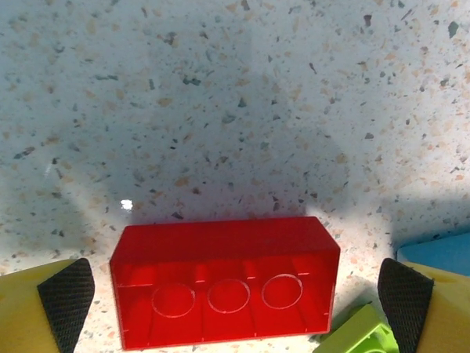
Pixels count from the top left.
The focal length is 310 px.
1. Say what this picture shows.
A red toy brick lies on a pale speckled surface between two gripper fingers, with parts of a lime green piece and a blue piece visible at the lower right.
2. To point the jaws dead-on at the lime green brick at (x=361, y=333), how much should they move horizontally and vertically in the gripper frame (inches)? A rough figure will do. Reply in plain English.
Needs 2 inches to the right and 1 inch down to point at the lime green brick at (x=361, y=333).
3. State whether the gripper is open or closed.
It is open.
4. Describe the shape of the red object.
It is a rectangular block with an open, hollow side showing three round tubes inside.
